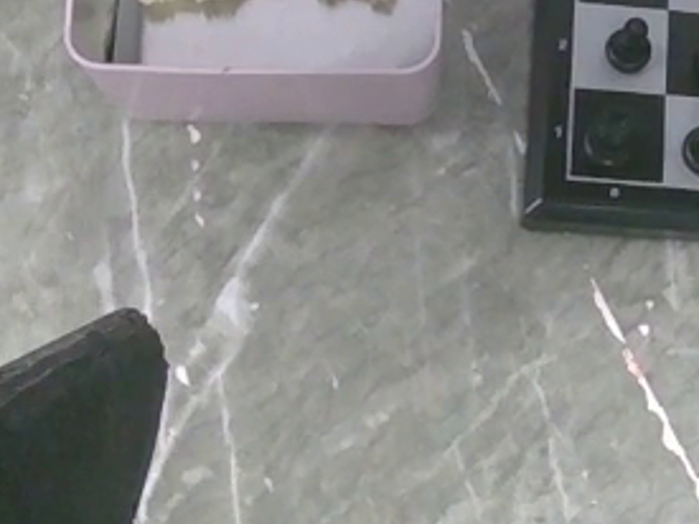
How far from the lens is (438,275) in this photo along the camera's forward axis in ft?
1.225

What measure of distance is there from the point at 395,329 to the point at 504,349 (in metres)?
0.037

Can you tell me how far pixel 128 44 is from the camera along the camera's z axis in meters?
0.397

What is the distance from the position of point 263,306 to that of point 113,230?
0.187 ft

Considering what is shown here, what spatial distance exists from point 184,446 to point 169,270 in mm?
58

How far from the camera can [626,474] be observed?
0.356m

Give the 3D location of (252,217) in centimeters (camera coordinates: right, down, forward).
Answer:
(-3.1, -1.6, 38.2)

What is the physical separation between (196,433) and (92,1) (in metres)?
0.144

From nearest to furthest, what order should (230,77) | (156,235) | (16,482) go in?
(16,482)
(230,77)
(156,235)

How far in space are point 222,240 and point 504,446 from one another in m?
0.117

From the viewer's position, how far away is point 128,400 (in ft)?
0.472

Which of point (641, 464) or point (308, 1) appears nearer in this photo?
point (641, 464)

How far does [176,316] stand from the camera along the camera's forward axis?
37.8 centimetres

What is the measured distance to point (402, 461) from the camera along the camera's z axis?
363mm

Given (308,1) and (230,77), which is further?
(308,1)

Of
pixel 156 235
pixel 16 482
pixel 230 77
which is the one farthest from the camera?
pixel 156 235

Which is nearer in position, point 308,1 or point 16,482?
point 16,482

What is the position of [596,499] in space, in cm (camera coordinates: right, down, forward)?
(8.1, 7.8, 35.5)

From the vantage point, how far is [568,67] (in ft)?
1.205

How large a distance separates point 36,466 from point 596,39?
0.293m

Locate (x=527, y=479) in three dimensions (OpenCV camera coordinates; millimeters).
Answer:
(59, 71, 358)

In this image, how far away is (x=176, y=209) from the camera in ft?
1.262

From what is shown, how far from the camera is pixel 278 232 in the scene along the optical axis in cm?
38.1
